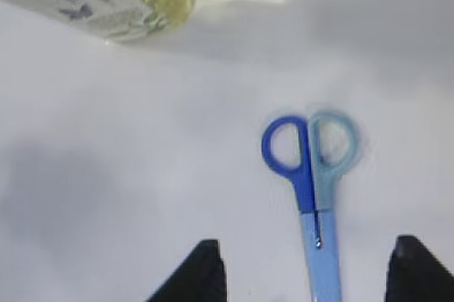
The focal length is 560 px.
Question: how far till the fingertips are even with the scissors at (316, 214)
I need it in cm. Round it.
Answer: About 16 cm along the axis.

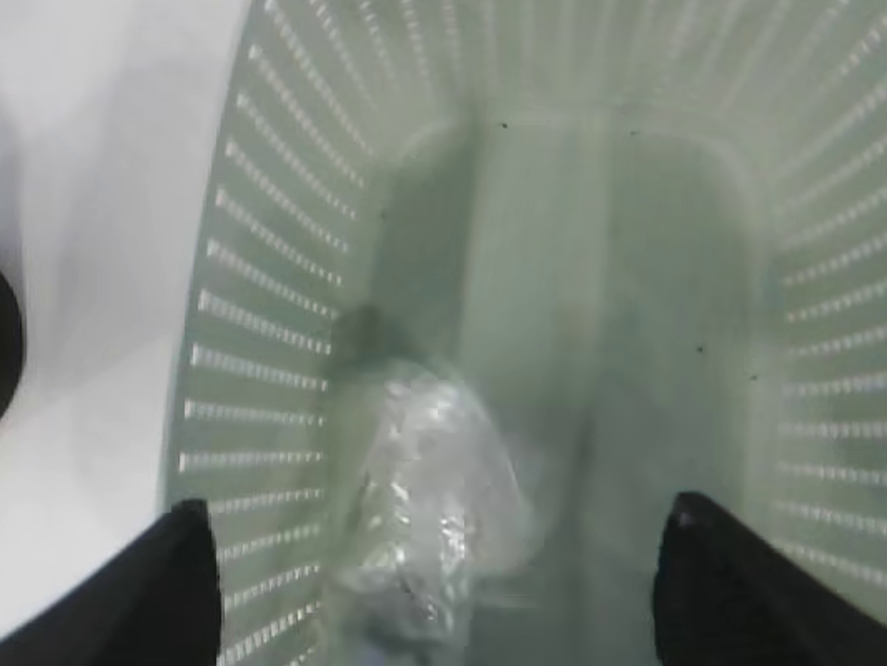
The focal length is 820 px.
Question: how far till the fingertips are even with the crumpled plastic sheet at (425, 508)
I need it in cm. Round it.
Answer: About 10 cm along the axis.

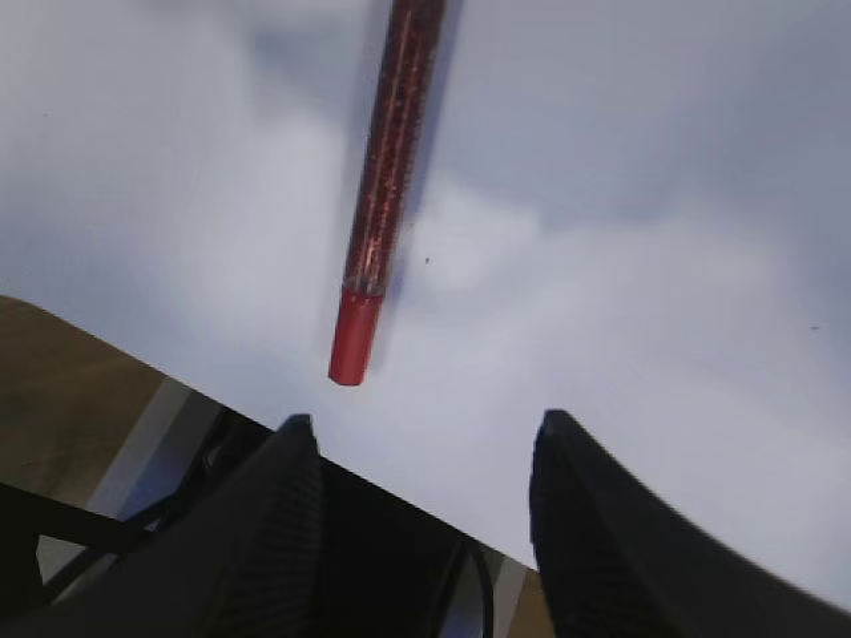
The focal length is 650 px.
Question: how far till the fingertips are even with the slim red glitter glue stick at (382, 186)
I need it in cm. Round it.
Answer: About 8 cm along the axis.

